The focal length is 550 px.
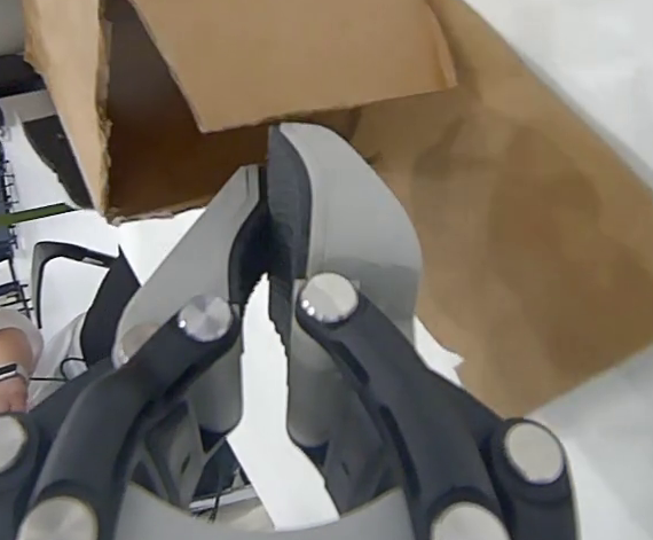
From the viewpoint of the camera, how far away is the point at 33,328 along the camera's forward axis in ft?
3.326

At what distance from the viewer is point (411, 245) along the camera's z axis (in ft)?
0.324

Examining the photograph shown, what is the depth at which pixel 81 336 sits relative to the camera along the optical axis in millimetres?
900

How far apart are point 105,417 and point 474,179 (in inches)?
3.91

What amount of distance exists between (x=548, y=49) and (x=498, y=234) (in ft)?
0.149

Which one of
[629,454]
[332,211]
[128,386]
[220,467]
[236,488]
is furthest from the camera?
[236,488]

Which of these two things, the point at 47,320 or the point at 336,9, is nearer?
the point at 336,9

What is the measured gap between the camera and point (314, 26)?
113mm

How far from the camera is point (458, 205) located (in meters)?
0.143

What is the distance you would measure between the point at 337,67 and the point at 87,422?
3.28 inches

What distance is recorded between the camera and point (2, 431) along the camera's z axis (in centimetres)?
7.0

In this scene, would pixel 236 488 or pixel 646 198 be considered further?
pixel 236 488

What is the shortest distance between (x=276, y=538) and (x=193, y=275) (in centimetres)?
4.6

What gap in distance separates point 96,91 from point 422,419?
99 mm

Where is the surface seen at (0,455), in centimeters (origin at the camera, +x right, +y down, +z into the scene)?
(-4.0, 2.3, 6.8)

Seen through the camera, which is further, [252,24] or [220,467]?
[220,467]

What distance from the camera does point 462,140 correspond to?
0.438 feet

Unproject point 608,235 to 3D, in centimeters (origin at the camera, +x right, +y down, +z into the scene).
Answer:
(5.6, -0.7, 11.3)

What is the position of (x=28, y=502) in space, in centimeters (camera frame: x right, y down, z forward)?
(-3.5, 2.7, 6.6)

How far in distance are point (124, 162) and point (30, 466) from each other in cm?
10.4

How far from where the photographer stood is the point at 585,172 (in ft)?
0.365

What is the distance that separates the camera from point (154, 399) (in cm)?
7.7

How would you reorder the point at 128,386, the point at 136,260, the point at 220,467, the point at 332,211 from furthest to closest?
1. the point at 220,467
2. the point at 136,260
3. the point at 332,211
4. the point at 128,386
